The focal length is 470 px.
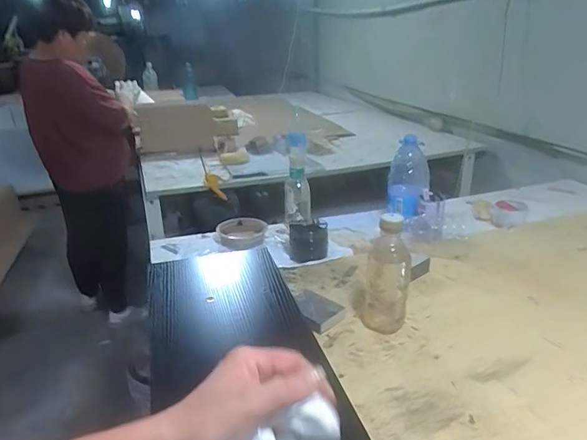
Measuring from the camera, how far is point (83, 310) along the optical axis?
267.7cm

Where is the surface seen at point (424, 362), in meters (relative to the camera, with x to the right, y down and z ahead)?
(0.212, 0.230, 0.755)

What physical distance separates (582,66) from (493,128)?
0.36 metres

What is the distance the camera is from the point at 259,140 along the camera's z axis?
6.144 feet

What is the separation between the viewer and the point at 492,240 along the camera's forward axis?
111.5 cm

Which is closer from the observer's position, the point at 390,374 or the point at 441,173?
the point at 390,374

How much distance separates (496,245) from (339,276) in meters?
0.40

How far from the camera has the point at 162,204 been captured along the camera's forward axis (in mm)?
1638

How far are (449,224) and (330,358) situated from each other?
47.4cm

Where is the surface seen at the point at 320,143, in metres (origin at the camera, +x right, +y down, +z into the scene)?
(0.107, -0.306, 1.870)

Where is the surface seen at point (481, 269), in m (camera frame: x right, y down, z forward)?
(0.406, 0.107, 1.007)

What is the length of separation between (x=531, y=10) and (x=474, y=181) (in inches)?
25.39

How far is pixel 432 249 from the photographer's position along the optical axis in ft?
3.56

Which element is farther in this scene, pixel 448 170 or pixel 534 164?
pixel 448 170

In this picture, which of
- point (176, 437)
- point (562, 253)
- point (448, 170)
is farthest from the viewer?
point (448, 170)

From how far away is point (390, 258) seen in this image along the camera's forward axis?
2.535 feet

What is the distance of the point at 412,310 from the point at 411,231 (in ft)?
0.90

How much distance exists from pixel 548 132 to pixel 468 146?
0.958ft

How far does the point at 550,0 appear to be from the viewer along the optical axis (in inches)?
59.21

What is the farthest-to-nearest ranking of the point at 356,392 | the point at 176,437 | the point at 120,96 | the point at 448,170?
the point at 120,96 → the point at 448,170 → the point at 356,392 → the point at 176,437

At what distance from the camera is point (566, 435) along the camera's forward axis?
0.62 meters

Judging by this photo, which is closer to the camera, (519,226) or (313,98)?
(519,226)

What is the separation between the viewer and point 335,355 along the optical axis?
0.77 meters
